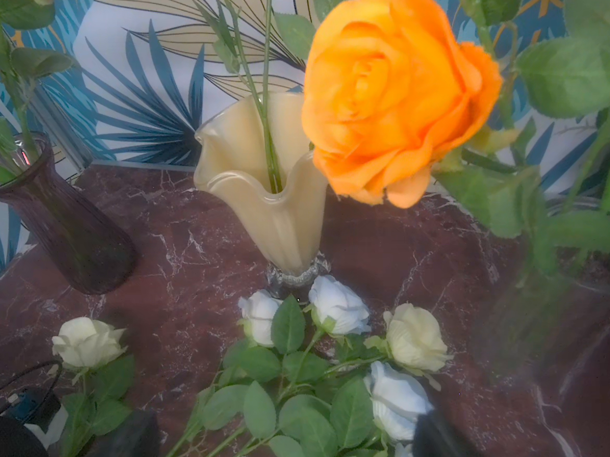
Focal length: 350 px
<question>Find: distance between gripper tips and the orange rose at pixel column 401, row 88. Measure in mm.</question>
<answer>97 mm</answer>
